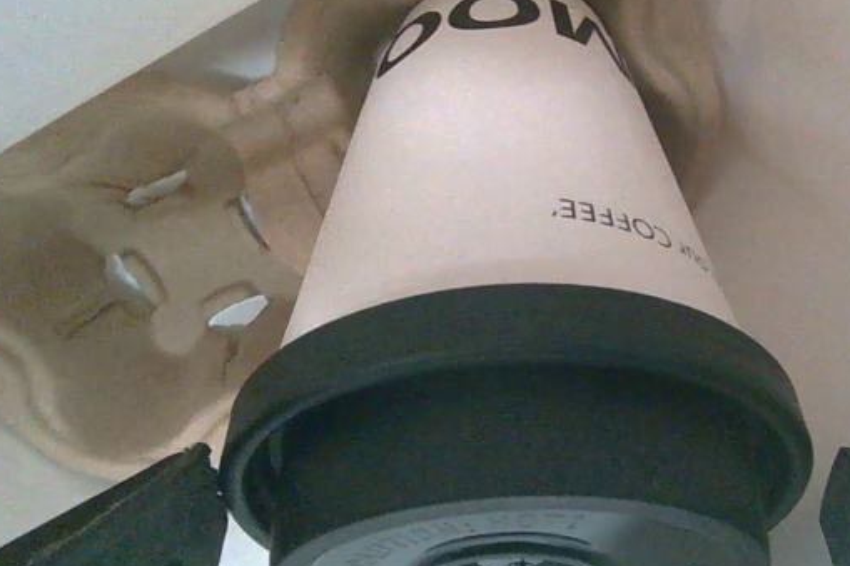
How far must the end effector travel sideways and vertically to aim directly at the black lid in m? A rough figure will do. Jog 0.00 m left and 0.02 m up.
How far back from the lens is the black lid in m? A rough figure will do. Maybe 0.07 m.
